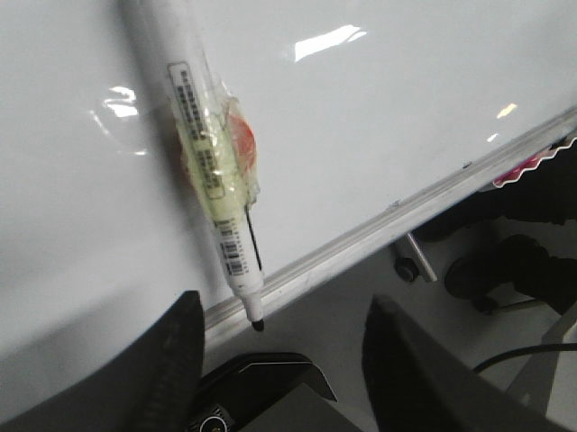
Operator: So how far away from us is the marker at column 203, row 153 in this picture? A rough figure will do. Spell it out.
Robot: Fifteen centimetres
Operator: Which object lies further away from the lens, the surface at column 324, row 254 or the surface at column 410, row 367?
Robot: The surface at column 324, row 254
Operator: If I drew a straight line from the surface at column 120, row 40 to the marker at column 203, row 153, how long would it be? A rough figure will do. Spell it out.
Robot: Four centimetres
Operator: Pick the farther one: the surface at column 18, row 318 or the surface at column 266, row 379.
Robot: The surface at column 266, row 379
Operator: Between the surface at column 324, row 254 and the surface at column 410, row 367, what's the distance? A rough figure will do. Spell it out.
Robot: Fourteen centimetres
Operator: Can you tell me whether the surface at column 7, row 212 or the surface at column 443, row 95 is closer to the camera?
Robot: The surface at column 7, row 212
